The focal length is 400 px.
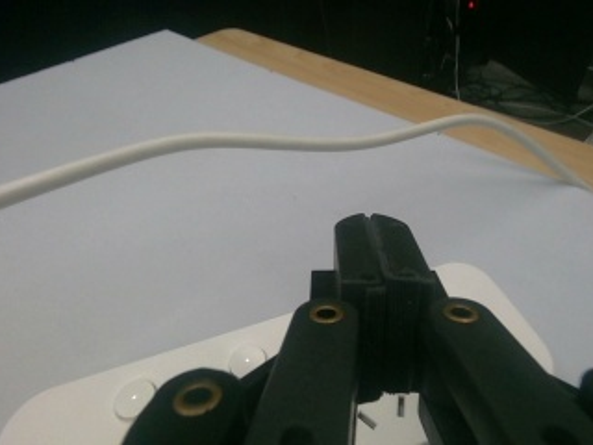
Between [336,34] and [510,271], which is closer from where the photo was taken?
[510,271]

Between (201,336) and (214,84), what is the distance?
0.30m

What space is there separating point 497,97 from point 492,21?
1.162 feet

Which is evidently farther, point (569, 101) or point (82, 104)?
point (569, 101)

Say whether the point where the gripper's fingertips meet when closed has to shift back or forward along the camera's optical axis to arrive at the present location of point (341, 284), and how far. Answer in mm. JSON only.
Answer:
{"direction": "back", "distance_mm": 37}

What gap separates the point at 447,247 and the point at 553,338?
0.07 metres

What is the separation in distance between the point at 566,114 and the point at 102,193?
193.7cm

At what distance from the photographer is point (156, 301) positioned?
0.23 metres

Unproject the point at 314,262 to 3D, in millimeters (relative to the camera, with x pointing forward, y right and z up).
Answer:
(238, 11, -24)

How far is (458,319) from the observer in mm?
66

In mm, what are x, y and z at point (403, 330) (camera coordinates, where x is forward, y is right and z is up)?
(75, 20, -20)

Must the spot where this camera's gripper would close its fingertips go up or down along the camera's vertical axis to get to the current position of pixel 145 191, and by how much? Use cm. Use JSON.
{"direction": "up", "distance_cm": 2.8}

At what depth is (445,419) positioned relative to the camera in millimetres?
65

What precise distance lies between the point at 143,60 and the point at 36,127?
6.19 inches

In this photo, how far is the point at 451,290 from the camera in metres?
0.18

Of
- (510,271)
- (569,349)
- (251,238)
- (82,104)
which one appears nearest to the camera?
(569,349)

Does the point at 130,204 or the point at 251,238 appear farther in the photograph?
the point at 130,204

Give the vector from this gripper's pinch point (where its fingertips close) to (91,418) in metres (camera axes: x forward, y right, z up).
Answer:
(0.040, -0.091, -0.065)

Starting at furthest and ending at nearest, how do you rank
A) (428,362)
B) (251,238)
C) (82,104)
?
(82,104) → (251,238) → (428,362)

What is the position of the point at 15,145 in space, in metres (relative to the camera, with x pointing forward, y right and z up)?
(0.354, -0.236, 0.065)

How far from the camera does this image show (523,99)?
1774mm

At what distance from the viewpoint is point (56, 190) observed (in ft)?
1.00

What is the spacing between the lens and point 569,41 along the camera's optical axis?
4.795 ft

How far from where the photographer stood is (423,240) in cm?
24.7

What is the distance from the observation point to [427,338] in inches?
2.69

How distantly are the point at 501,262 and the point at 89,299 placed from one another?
0.23 metres

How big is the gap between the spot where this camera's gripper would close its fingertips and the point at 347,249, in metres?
0.03
